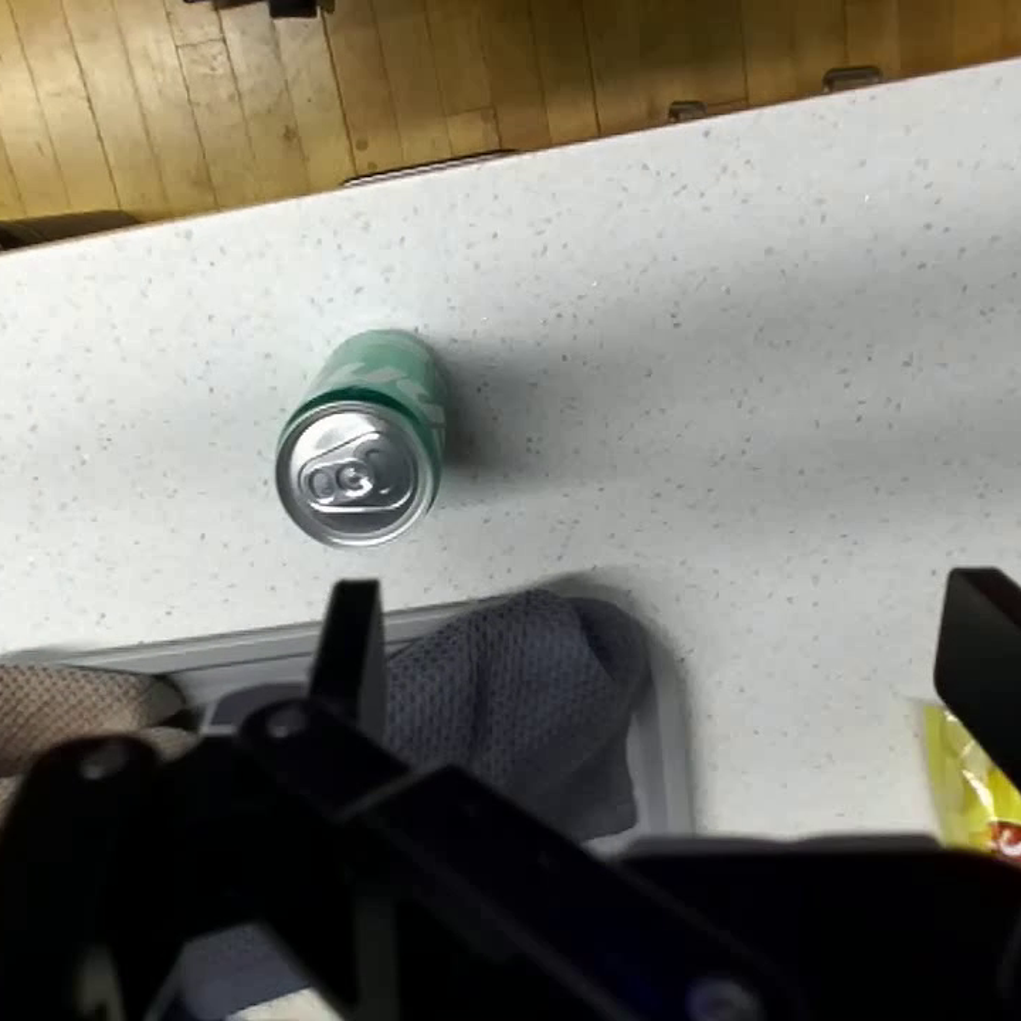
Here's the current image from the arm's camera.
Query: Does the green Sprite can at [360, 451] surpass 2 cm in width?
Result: yes
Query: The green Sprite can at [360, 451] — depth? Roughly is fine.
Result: around 34 cm
